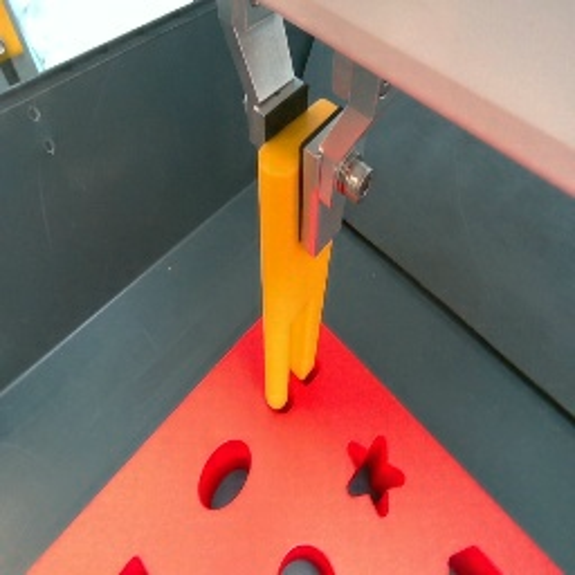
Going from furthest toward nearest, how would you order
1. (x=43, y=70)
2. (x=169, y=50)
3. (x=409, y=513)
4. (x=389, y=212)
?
(x=389, y=212), (x=169, y=50), (x=43, y=70), (x=409, y=513)

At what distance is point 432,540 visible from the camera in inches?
8.15

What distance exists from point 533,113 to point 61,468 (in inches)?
12.81

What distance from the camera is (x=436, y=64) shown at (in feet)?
0.220

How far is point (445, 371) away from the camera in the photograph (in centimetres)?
31.3

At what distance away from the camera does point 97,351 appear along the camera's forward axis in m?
0.317

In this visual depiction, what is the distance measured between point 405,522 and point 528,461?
0.139 m

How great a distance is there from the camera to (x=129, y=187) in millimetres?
324

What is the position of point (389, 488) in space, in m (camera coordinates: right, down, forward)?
(0.075, 0.104, 0.240)

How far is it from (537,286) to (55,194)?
40.9cm

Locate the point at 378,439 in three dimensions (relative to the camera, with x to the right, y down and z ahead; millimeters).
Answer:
(66, 78, 238)

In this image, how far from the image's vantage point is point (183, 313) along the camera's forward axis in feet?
1.108

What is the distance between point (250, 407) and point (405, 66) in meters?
0.204

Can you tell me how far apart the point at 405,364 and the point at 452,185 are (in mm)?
136

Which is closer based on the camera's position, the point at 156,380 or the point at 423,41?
the point at 423,41

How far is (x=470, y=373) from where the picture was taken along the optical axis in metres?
0.312

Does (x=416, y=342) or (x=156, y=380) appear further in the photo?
(x=416, y=342)

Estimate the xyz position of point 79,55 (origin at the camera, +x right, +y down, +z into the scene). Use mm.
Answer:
(-155, -135, 268)

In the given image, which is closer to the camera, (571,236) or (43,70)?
(43,70)

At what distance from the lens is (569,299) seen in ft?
0.941

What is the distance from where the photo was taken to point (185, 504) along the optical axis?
214mm

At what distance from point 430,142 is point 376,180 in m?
0.058

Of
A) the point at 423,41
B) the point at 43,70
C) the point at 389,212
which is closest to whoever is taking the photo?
the point at 423,41
